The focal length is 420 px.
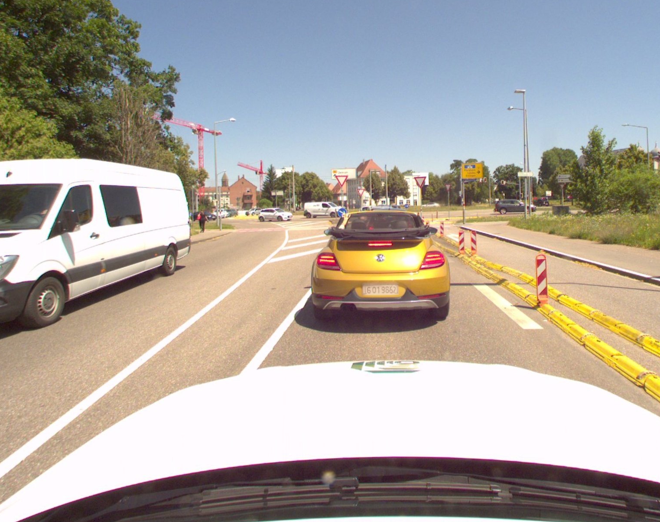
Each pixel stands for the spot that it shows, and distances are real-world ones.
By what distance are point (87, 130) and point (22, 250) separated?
1749 cm

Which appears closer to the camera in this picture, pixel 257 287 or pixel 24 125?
pixel 257 287

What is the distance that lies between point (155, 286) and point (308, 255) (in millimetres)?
5063

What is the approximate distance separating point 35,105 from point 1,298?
16.6 meters

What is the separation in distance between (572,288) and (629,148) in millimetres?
75870

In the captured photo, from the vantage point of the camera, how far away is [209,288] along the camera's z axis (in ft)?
28.6

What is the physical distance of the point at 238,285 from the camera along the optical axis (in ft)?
29.1

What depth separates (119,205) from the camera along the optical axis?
860 centimetres

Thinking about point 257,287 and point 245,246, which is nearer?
point 257,287

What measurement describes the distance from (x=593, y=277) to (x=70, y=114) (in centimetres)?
2238

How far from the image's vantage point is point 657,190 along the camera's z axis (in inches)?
965

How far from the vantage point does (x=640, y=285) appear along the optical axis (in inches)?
275

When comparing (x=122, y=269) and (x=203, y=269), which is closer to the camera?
(x=122, y=269)

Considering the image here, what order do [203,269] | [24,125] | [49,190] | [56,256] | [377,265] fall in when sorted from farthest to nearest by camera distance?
[24,125], [203,269], [49,190], [56,256], [377,265]

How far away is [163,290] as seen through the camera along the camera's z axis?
9005 mm

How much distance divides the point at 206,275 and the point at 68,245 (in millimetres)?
3726

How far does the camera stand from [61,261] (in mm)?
6878

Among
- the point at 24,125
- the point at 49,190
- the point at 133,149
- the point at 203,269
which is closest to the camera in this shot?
the point at 49,190

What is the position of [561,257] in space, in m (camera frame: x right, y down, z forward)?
(6.43, -0.08, 11.01)

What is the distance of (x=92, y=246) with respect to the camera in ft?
25.1

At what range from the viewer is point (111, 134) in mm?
22424

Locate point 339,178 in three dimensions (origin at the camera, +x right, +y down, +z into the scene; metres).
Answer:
(0.69, -5.12, 25.97)

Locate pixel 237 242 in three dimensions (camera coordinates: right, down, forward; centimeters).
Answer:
(-444, -102, 2173)
